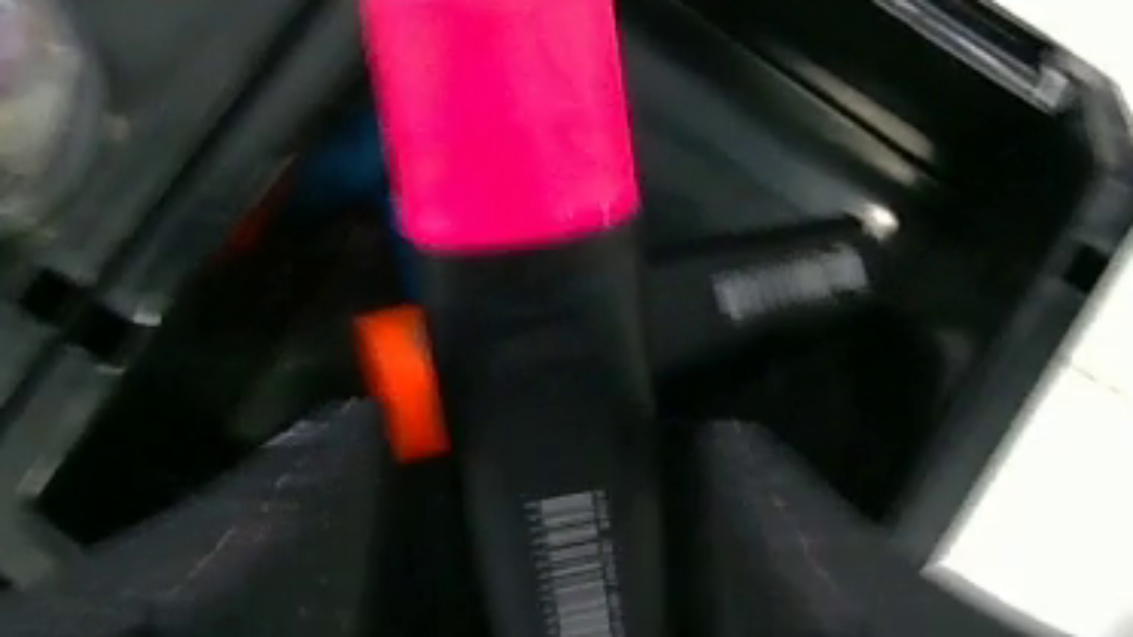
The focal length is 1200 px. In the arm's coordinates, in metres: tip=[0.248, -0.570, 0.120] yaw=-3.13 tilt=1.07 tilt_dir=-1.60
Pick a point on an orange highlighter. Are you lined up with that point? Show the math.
Orange highlighter: at (400, 385)
Where the gripper would land if lowered straight down: (536, 443)
Gap right in the image ≈ -0.017 m
Gap up in the image ≈ 0.006 m
Image right, in the arm's axes = (cos(yaw), sin(yaw)) = (cos(-3.13), sin(-3.13)) = (-1.000, -0.012)
Image up, in the arm's axes = (-sin(yaw), cos(yaw)) = (0.012, -1.000)
Move = gap right * image right + gap up * image up = -0.017 * (-1.000, -0.012) + 0.006 * (0.012, -1.000) = (0.017, -0.006) m
Target = tip + move = (0.248, -0.570) + (0.017, -0.006) = (0.265, -0.576) m
Length of the move = sqrt(0.017^2 + (-0.006)^2) = 0.018 m
Lined up (within 0.02 m)? 0.018 < 0.02, so yes
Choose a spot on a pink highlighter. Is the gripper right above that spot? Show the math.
Pink highlighter: at (513, 300)
Where the gripper would land if lowered straight down: (536, 443)
Gap right in the image ≈ -0.003 m
Gap up in the image ≈ 0.015 m
Image right, in the arm's axes = (cos(yaw), sin(yaw)) = (cos(-3.13), sin(-3.13)) = (-1.000, -0.012)
Image up, in the arm's axes = (-sin(yaw), cos(yaw)) = (0.012, -1.000)
Move = gap right * image right + gap up * image up = -0.003 * (-1.000, -0.012) + 0.015 * (0.012, -1.000) = (0.003, -0.015) m
Target = tip + move = (0.248, -0.570) + (0.003, -0.015) = (0.251, -0.585) m
Length of the move = sqrt(0.003^2 + (-0.015)^2) = 0.015 m
Lined up (within 0.02 m)? 0.015 < 0.02, so yes
